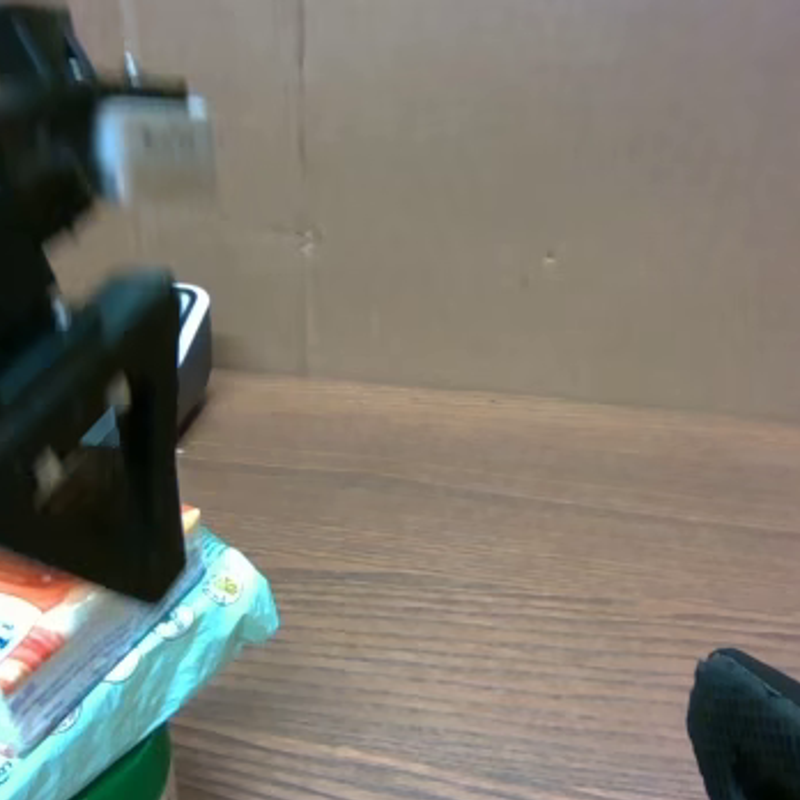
- Is the separation between the green lid at (132, 789) and the tool tip below 7.5 centimeters? Write 1 for yes and 0 for no.
- 0
